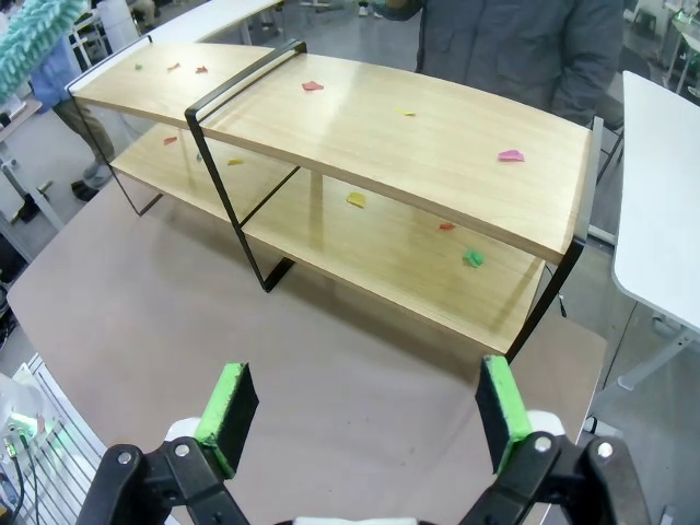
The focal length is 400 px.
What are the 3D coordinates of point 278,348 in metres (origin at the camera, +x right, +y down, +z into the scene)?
(-0.116, 0.126, 0.617)

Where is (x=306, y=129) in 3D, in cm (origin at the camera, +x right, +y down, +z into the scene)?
(-4.5, -14.2, 38.2)

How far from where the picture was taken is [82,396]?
57.7 centimetres

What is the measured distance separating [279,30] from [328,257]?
3423 millimetres

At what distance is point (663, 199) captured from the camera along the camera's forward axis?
73.7 cm

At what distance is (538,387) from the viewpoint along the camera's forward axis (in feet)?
1.748

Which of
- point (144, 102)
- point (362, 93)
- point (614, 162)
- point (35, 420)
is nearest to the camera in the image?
point (362, 93)

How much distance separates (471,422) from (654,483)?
3.615ft

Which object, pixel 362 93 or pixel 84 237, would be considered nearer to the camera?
pixel 362 93

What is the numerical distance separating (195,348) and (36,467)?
0.555 meters

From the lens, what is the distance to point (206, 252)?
0.745 metres

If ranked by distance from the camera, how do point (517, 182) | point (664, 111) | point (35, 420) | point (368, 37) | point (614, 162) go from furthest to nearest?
point (368, 37) > point (614, 162) > point (664, 111) > point (35, 420) > point (517, 182)

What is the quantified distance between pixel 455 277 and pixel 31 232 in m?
2.987

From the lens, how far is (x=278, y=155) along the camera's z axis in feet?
1.224

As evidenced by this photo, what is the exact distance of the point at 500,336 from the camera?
42.4cm

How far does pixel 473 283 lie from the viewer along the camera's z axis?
467 millimetres

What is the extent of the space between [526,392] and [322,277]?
39.0cm

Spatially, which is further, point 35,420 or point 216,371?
point 35,420

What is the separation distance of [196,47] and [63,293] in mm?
590

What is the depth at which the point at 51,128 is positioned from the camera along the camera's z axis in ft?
10.053

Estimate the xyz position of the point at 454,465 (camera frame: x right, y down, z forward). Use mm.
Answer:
(143, 270, 487)

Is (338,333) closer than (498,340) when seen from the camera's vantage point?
No

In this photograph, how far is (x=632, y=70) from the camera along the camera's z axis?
143.1 cm
